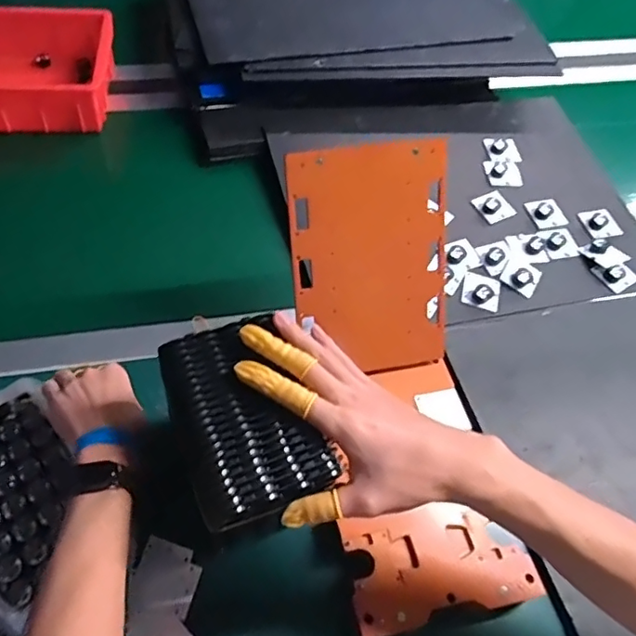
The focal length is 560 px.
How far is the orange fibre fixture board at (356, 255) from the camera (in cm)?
56.7
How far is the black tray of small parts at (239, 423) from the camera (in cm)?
41.7
